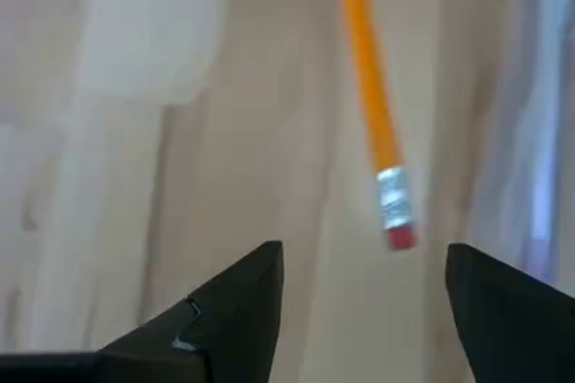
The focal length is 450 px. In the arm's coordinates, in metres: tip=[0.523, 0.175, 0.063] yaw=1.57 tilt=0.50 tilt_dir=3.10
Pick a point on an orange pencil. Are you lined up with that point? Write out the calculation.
Orange pencil: pixel (396, 212)
Going straight down, the gripper lands at: (354, 258)
Gap right in the picture ≈ 0.014 m
Gap up in the picture ≈ 0.015 m
Picture right, in the arm's axes = (cos(yaw), sin(yaw)) = (cos(1.57), sin(1.57)) = (0.001, 1.000)
Picture up, in the arm's axes = (-sin(yaw), cos(yaw)) = (-1.000, 0.001)
Move = gap right × picture right + gap up × picture up = 0.014 × (0.001, 1.000) + 0.015 × (-1.000, 0.001) = (-0.015, 0.014) m
Goal = tip + move = (0.523, 0.175) + (-0.015, 0.014) = (0.508, 0.189) m
Length of the move = √((-0.015)² + 0.014²) = 0.021 m
Lined up (within 0.02 m)? 0.021 ≥ 0.02, so no
